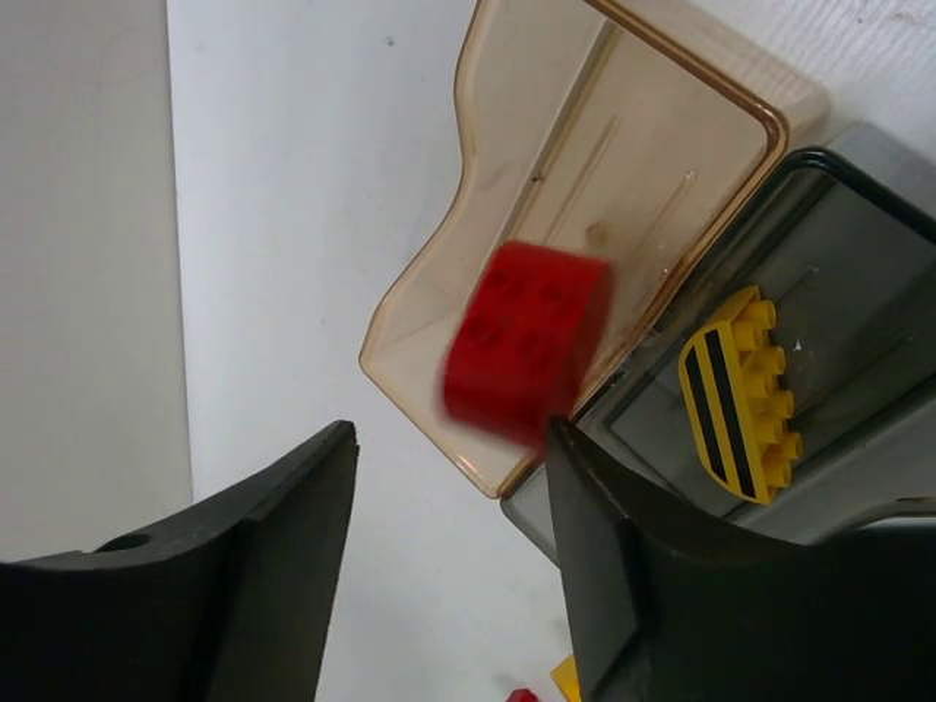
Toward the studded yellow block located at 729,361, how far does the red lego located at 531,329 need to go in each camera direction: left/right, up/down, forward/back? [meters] right 0.060, down 0.009 and forward 0.012
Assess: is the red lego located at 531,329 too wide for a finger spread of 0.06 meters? no
